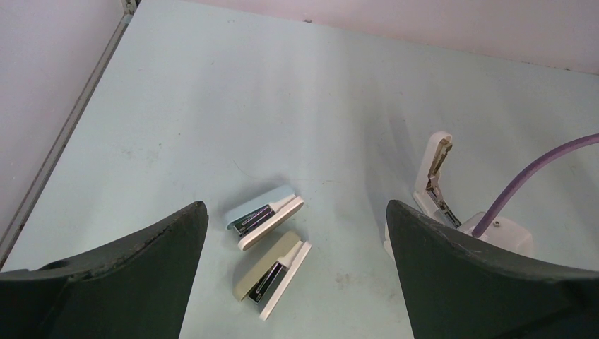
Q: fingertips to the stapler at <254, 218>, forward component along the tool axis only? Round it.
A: 12 centimetres
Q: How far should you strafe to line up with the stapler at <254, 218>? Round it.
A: left 6 centimetres
